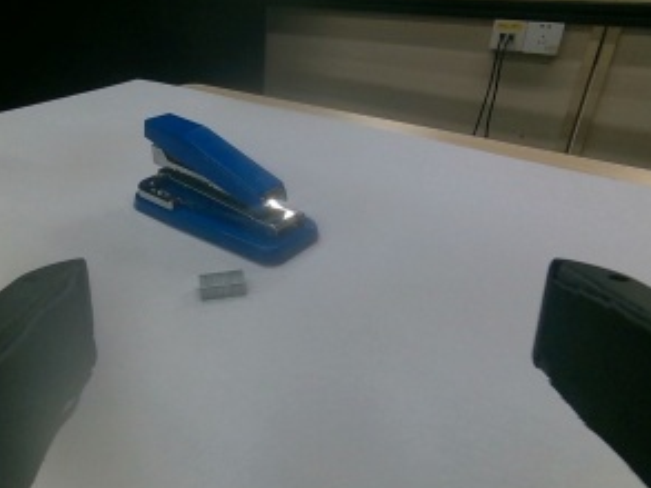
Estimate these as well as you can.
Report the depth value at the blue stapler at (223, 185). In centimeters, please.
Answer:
28.8 centimeters, roughly.
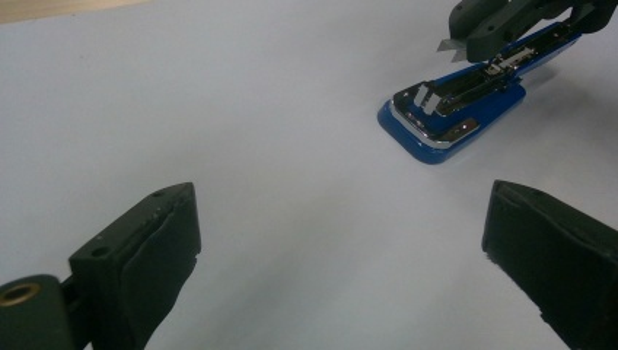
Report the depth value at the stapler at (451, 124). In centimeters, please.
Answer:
21.2 centimeters, roughly.
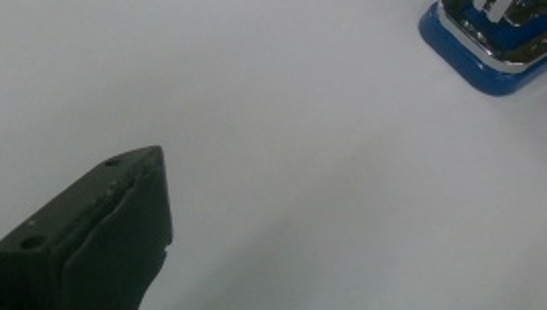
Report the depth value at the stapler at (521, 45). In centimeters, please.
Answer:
18.6 centimeters, roughly.
